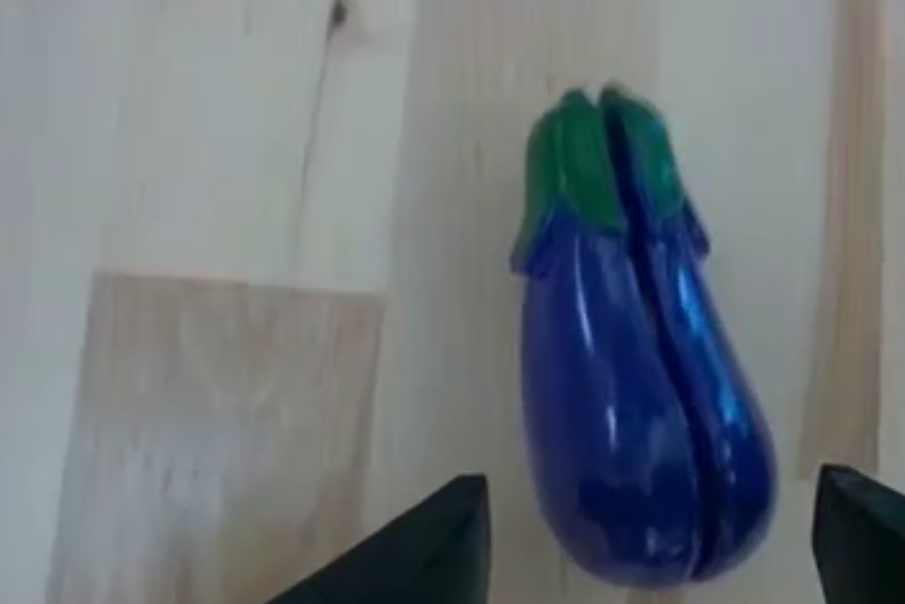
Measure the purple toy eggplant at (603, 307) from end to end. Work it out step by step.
True span ≈ 7.1 cm
Endpoints: (542, 117), (690, 580)
Span in pixels = √((690 − 542)² + (580 − 117)²) = 486 px
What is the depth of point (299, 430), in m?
0.134
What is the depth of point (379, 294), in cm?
13.9
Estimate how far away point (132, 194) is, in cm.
13.6
